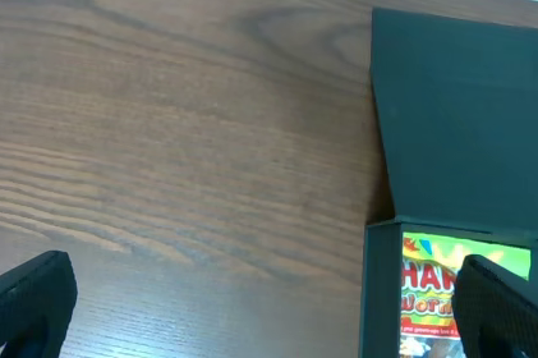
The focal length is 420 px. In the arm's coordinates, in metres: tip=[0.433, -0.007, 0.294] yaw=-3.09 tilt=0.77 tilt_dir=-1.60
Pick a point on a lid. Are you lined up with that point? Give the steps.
Lid: at (492, 171)
Spot straight below the gripper: (232, 264)
Error right in the image ≈ 0.227 m
Error up in the image ≈ 0.079 m
Image right, in the arm's axes = (cos(yaw), sin(yaw)) = (cos(-3.09), sin(-3.09)) = (-0.999, -0.052)
Image up, in the arm's axes = (-sin(yaw), cos(yaw)) = (0.052, -0.999)
Move = error right × image right + error up × image up = 0.227 × (-0.999, -0.052) + 0.079 × (0.052, -0.999) = (-0.223, -0.091) m
Target = tip + move = (0.433, -0.007) + (-0.223, -0.091) = (0.210, -0.098) m
Length of the move = √((-0.223)² + (-0.091)²) = 0.241 m
Lined up (within 0.02 m)? 0.241 ≥ 0.02, so no
